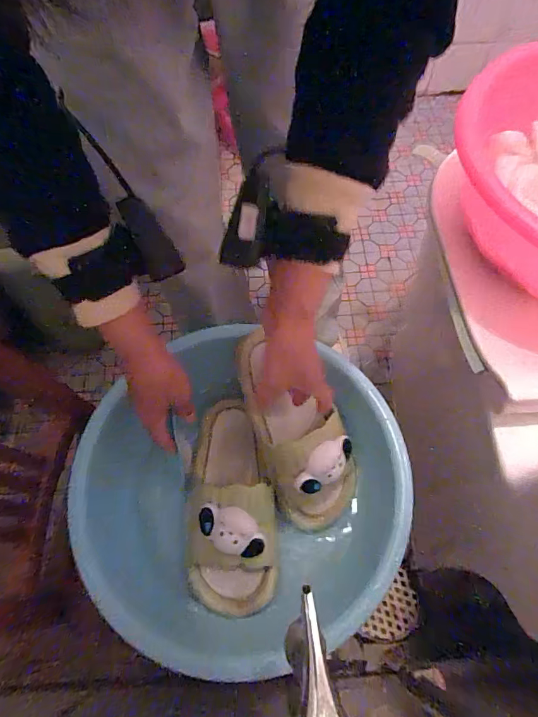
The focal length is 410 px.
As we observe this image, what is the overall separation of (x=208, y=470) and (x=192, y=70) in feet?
1.423

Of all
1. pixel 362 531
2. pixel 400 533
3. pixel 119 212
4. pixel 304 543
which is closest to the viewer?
pixel 119 212

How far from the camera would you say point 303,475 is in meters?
0.424

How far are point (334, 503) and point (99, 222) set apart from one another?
38.9cm

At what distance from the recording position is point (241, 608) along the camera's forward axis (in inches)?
16.74

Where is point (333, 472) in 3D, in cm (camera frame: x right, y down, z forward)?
(6.7, 11.8, 42.6)

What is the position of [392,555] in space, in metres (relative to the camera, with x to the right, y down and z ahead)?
(0.117, 0.186, 0.387)

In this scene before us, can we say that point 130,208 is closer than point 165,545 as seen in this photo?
Yes

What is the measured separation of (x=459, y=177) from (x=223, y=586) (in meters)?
0.597

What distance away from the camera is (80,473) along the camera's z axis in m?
0.416

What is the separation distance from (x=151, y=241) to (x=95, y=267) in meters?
0.054

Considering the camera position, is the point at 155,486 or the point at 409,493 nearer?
the point at 409,493

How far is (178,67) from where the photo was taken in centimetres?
40.4

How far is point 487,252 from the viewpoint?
514 mm

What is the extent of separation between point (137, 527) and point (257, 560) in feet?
0.432

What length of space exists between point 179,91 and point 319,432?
1.250ft

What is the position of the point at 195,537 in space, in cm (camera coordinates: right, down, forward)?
(-8.2, 20.0, 45.9)

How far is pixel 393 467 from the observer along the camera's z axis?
42.9 centimetres

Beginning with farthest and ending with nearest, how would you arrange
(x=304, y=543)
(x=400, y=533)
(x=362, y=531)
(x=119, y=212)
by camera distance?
(x=304, y=543), (x=362, y=531), (x=400, y=533), (x=119, y=212)

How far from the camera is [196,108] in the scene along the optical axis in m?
0.435

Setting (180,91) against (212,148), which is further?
(212,148)

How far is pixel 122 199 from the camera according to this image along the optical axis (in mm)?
336

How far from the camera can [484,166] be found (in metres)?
0.446
